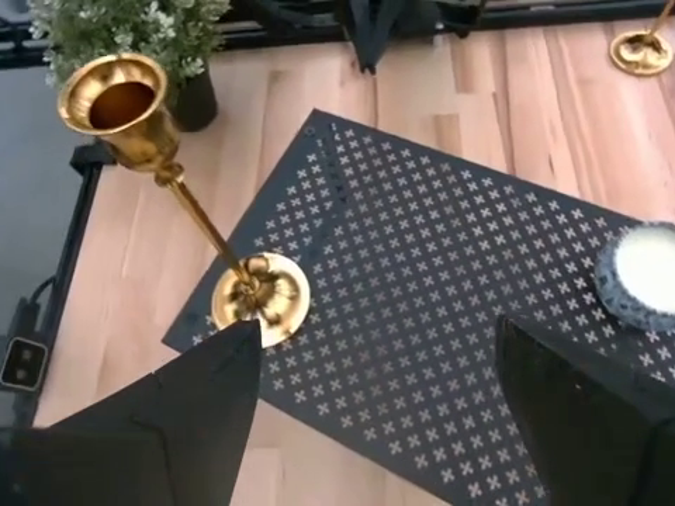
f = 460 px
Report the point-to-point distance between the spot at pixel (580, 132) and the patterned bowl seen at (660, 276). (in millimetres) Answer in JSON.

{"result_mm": 296}

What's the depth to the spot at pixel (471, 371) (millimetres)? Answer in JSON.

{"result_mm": 278}

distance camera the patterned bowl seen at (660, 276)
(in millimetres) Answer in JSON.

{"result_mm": 255}

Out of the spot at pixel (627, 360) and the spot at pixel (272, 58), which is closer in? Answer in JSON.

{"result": "spot at pixel (627, 360)"}

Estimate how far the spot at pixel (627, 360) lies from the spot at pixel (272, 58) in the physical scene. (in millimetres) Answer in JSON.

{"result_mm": 528}

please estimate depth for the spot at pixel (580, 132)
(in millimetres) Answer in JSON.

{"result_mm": 498}

